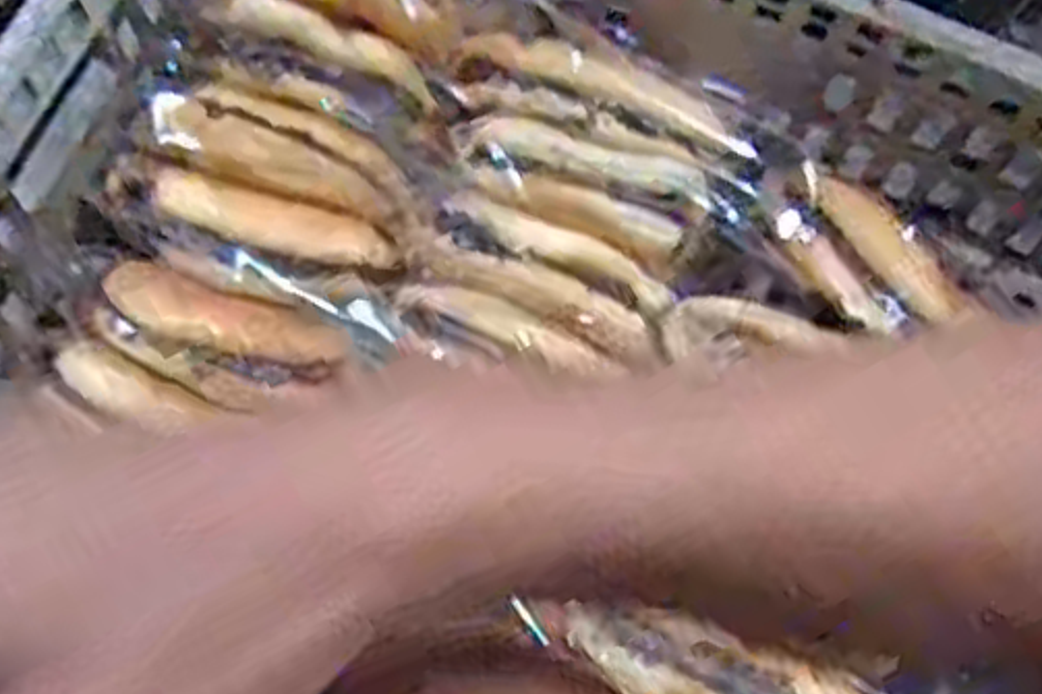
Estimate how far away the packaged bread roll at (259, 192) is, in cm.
69.5
